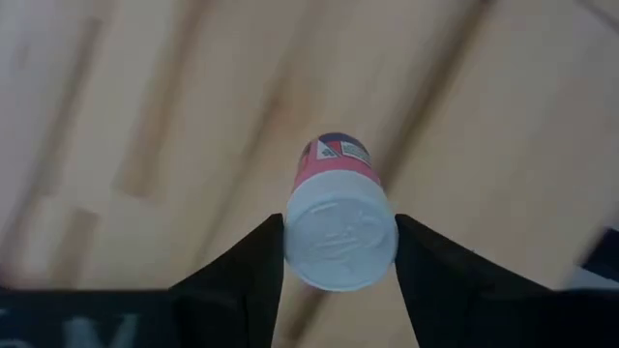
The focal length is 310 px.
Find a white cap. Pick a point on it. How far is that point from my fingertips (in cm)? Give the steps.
Where the fingertips would meet: at (340, 232), depth ≈ 11.0 cm
White cap: at (338, 208), depth ≈ 9.4 cm
Ahead = object depth − fingertip depth = 9.4 − 11.0 = -1.6 cm
Right of the fingertips ≈ -0.2 cm
Down from the fingertips ≈ -1.0 cm
Distance = √(ahead² + right² + down²) = √((-1.6)² + (-0.2)² + (-1.0)²) = 1.9 cm
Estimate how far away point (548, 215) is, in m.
0.27
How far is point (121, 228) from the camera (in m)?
0.28
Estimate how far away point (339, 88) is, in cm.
26.7
